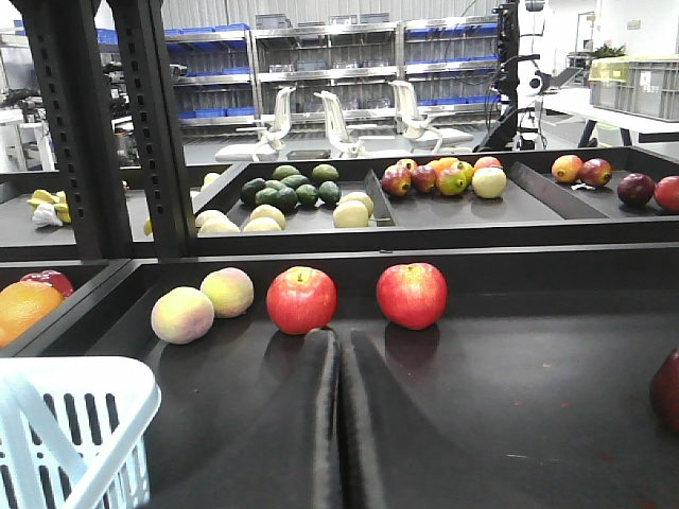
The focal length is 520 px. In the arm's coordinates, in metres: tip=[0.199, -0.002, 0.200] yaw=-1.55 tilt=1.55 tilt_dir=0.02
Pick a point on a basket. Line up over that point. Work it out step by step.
Basket: pixel (76, 414)
Spot straight below the gripper: below the picture
Gap right in the picture ~ -0.203 m
Gap up in the picture ~ 0.231 m
Picture right, in the arm's axes = (cos(yaw), sin(yaw)) = (cos(-1.55), sin(-1.55)) = (0.021, -1.000)
Picture up, in the arm's axes = (-sin(yaw), cos(yaw)) = (1.000, 0.021)
Move = gap right * picture right + gap up * picture up = -0.203 * (0.021, -1.000) + 0.231 * (1.000, 0.021) = (0.227, 0.208) m
Goal = tip + move = (0.199, -0.002) + (0.227, 0.208) = (0.426, 0.206) m
Length of the move = sqrt(0.227**2 + 0.208**2) = 0.308 m
Already lined up (within 0.02 m)? 0.308 >= 0.02, so no
